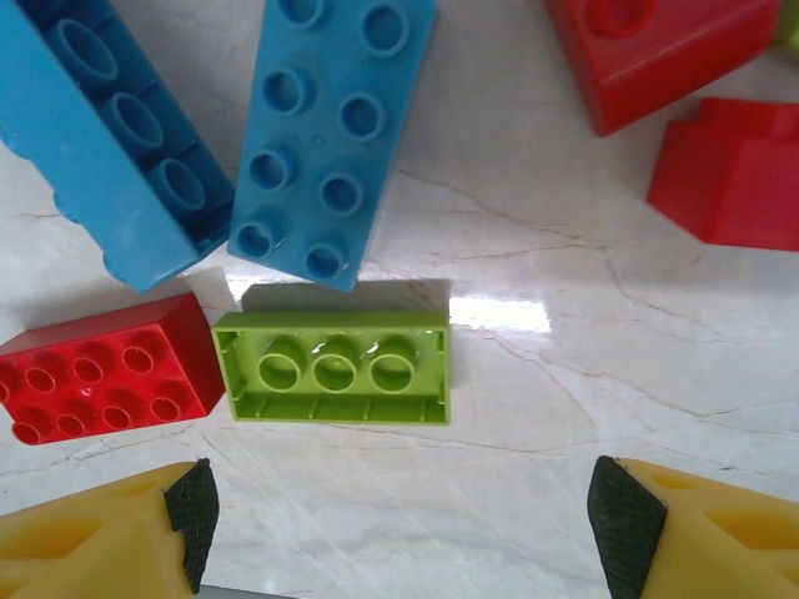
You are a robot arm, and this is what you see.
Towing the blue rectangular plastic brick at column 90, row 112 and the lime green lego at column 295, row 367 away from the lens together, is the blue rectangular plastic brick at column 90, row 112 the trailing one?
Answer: Yes.
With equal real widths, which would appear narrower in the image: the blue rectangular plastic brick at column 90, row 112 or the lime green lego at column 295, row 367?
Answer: The lime green lego.
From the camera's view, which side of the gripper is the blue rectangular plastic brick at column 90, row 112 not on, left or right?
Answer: Right.
